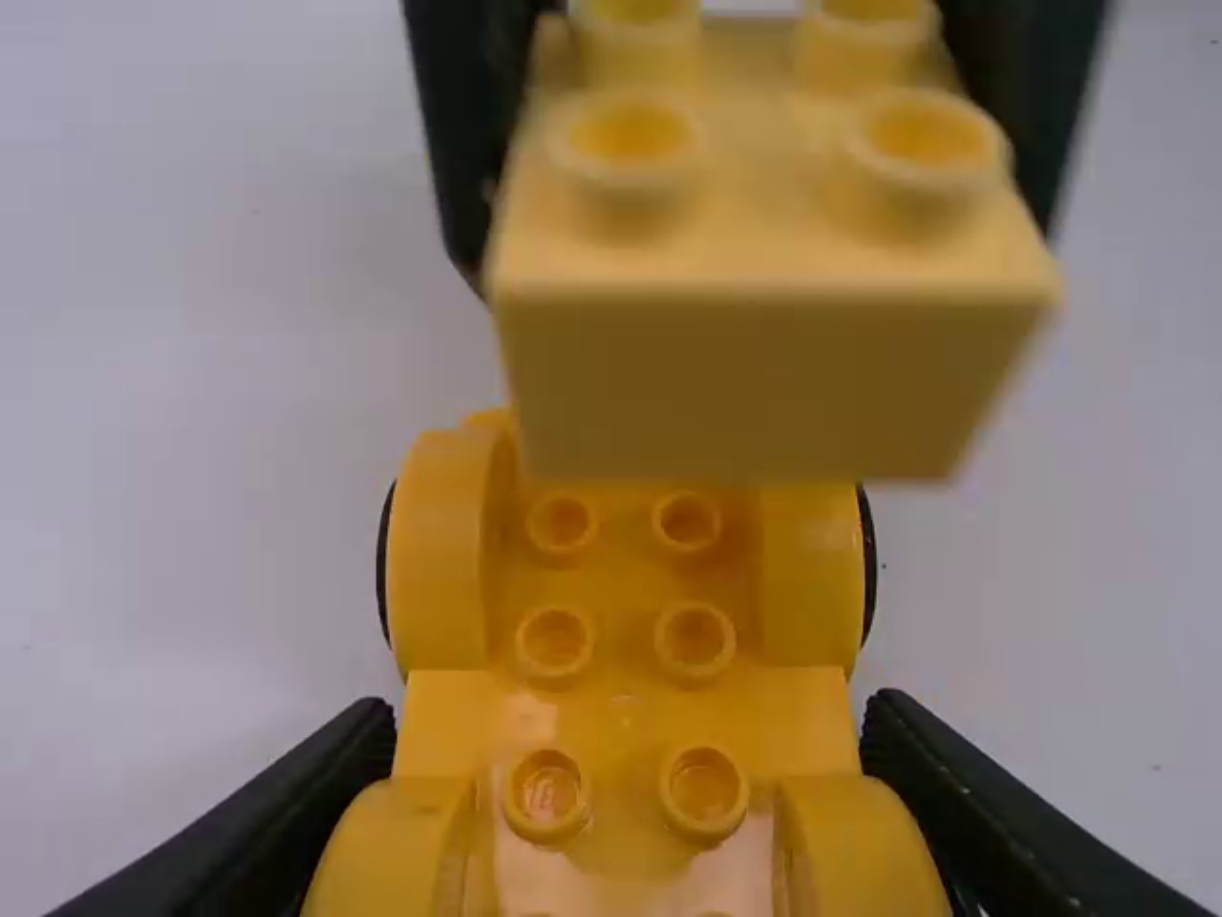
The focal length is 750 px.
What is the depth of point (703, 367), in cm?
4.9
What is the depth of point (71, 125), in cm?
19.5
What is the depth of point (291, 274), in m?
0.159
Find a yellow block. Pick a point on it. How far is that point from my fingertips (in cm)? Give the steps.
Where the fingertips would meet: at (631, 736), depth ≈ 9.5 cm
Yellow block: at (770, 268), depth ≈ 4.4 cm
Ahead = object depth - fingertip depth = 4.4 - 9.5 = -5.1 cm
Right of the fingertips ≈ 0.8 cm
Down from the fingertips ≈ -4.6 cm
Total distance = √(ahead² + right² + down²) = √((-5.1)² + 0.8² + (-4.6)²) = 6.9 cm
